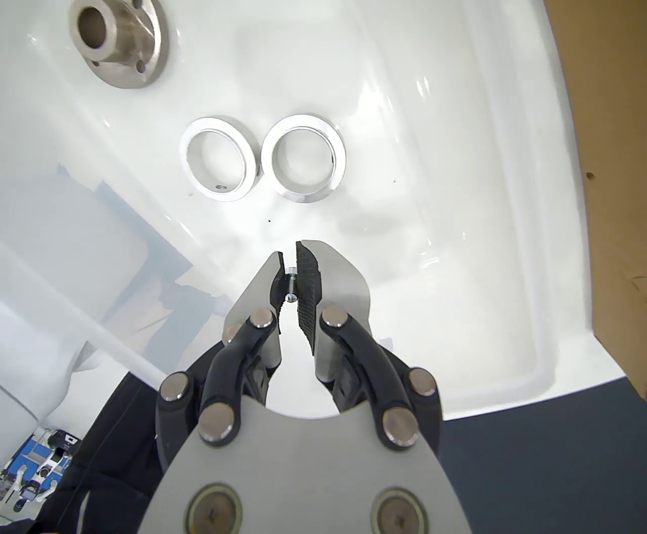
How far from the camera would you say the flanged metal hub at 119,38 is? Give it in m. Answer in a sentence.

In camera coordinates, the flanged metal hub at 119,38 has a depth of 0.110 m.

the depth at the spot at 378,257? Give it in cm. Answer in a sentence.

The camera is separated from the spot at 378,257 by 18.5 cm.

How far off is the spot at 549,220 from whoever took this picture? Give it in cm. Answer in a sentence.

From the viewpoint of this photo, the spot at 549,220 is 14.9 cm away.

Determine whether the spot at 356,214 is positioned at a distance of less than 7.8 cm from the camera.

No.

